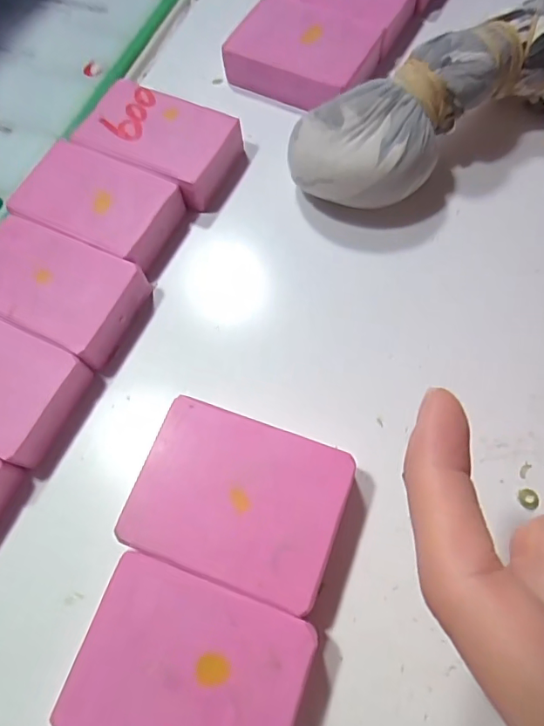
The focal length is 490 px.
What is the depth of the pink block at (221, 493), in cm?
17.2
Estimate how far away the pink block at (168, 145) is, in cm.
23.6
